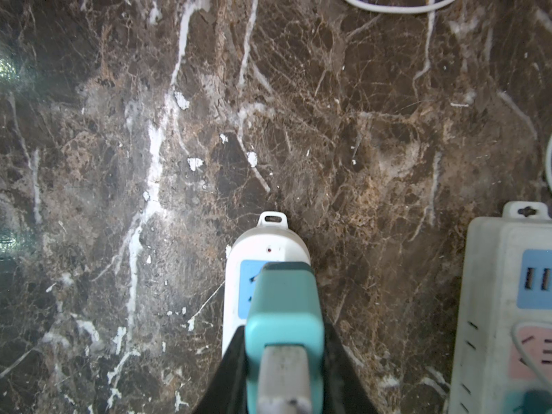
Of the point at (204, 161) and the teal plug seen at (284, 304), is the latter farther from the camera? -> No.
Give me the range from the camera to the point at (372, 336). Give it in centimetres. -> Estimated at 16.7 cm.
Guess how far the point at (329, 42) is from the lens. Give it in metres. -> Around 0.151 m.
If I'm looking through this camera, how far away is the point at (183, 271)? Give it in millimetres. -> About 168 mm.
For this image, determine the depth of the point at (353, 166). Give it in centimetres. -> 15.8 cm.
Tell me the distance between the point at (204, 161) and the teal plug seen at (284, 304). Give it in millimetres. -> It's about 113 mm.
